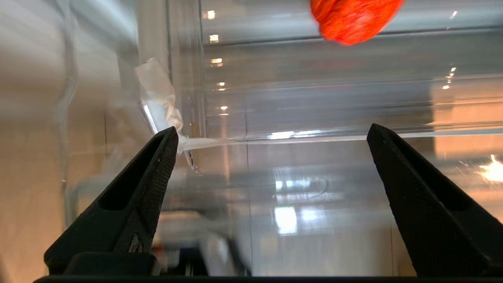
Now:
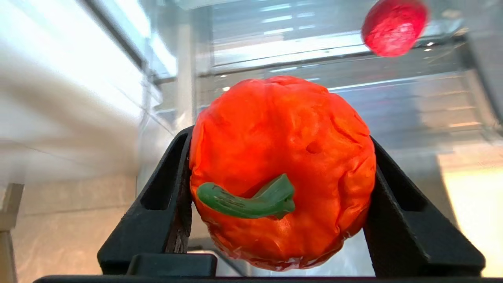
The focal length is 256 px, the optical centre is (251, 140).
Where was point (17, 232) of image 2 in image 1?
out of view
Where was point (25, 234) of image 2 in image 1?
out of view
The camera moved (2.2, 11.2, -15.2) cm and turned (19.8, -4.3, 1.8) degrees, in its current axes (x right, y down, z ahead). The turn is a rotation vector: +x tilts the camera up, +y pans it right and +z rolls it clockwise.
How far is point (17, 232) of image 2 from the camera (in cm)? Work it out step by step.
In image 1: out of view, so can't triangulate
Depth by eye ≈ 122.5 cm
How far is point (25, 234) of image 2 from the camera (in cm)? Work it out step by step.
In image 1: out of view, so can't triangulate
Depth by eye ≈ 122.2 cm
